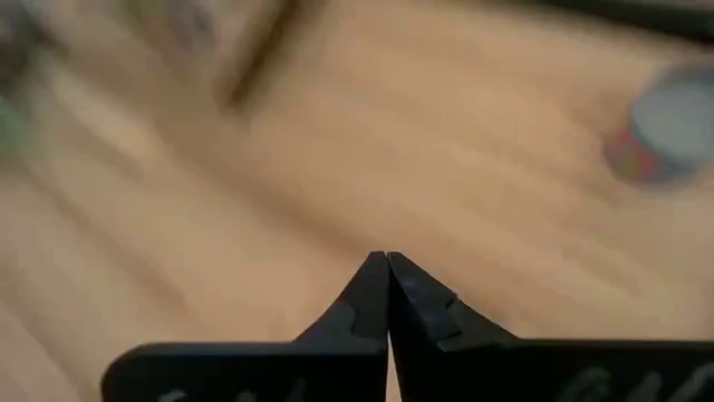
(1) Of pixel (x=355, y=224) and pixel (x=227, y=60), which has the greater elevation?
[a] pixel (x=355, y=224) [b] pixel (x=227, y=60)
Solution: b
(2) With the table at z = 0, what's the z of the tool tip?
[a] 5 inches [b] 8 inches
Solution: b
